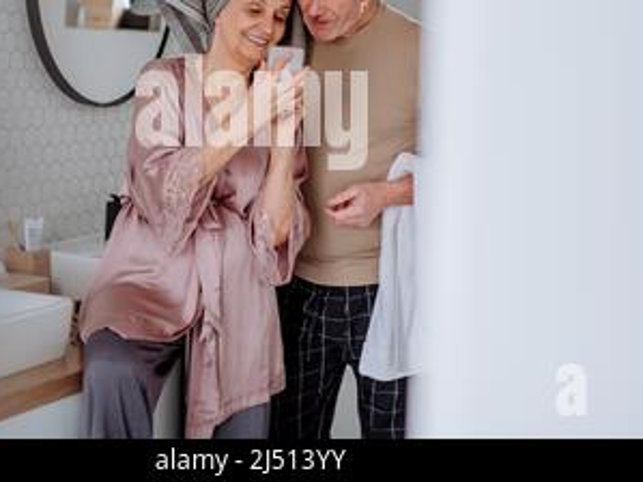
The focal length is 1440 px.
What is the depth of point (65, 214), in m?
3.337
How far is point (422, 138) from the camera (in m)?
3.403
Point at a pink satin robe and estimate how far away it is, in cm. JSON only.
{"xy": [196, 261], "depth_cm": 341.4}
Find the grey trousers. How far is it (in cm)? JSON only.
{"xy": [140, 390], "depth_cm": 334.2}
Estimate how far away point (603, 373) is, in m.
3.417
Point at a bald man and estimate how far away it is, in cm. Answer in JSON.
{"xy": [349, 194], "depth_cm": 349.1}
